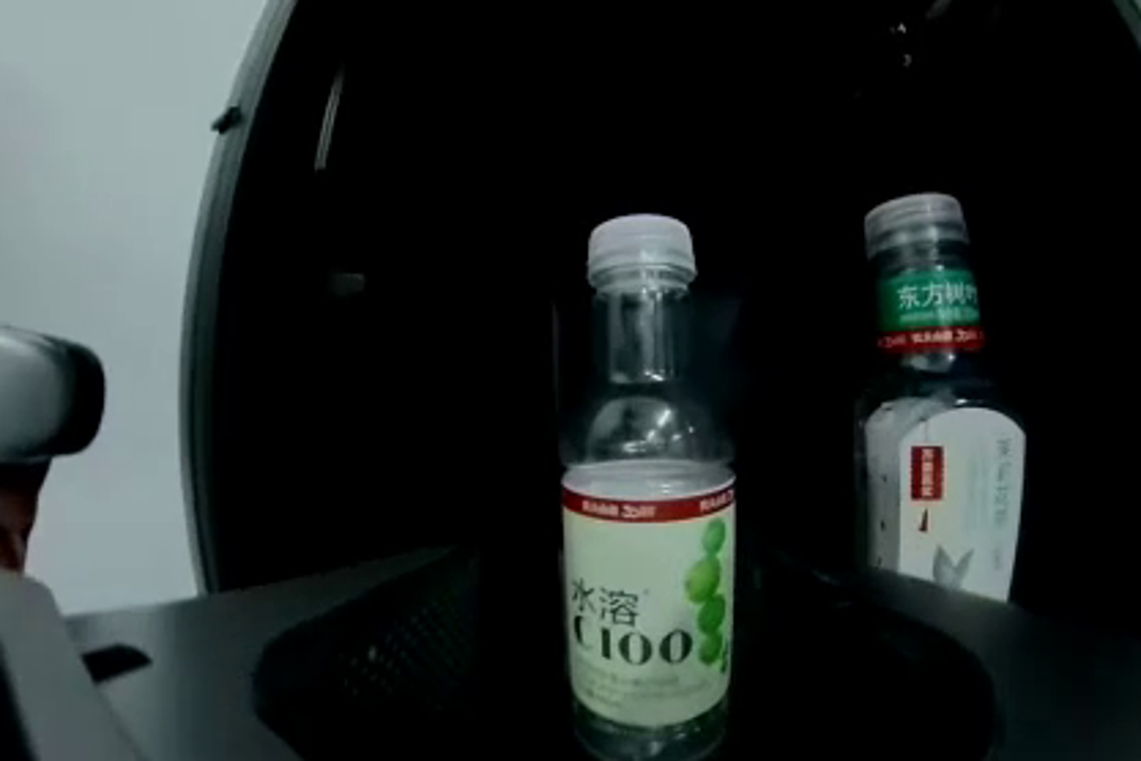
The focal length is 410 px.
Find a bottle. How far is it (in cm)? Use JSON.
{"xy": [647, 458], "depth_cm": 12.7}
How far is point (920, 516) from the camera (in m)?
0.109
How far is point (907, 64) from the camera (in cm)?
13.2
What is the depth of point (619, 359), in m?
0.144
